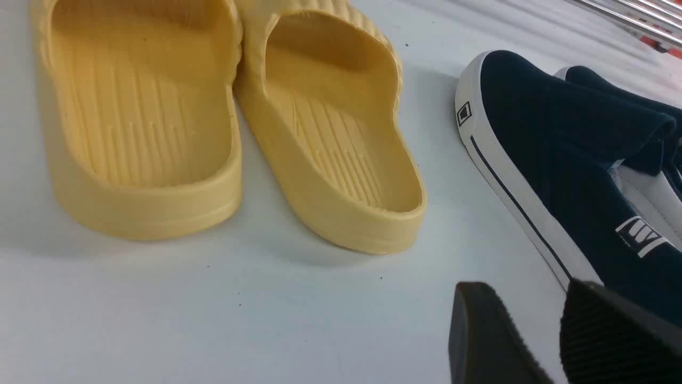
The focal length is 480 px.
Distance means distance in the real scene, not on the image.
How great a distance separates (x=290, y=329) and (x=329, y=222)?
0.176ft

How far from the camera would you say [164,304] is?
0.641 ft

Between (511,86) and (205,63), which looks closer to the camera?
(205,63)

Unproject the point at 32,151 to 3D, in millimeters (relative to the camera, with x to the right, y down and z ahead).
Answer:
(-140, -21, 218)

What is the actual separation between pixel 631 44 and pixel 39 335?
0.803 metres

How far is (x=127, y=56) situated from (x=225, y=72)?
0.172 feet

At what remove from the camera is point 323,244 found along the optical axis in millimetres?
246

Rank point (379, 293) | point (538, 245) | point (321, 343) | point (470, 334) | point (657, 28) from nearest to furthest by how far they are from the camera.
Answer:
point (470, 334) < point (321, 343) < point (379, 293) < point (538, 245) < point (657, 28)

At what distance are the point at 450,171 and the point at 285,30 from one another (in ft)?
0.479

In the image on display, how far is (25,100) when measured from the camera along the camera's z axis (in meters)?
0.235

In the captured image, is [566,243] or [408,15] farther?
[408,15]

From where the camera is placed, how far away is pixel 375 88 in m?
0.313

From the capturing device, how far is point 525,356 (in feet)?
0.284

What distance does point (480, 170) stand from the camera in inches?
13.55

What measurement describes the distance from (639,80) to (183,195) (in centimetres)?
62.1

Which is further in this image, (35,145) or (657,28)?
(657,28)

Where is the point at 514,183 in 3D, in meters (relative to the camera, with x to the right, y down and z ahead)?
(0.114, -0.010, 0.323)

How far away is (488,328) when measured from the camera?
0.093m

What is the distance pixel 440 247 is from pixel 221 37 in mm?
172

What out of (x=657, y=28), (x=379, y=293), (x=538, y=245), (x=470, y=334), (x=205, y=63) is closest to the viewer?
(x=470, y=334)

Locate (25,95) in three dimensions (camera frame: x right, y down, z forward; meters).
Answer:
(-0.156, -0.050, 0.237)

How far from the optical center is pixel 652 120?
334mm

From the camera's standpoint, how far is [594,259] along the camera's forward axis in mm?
277
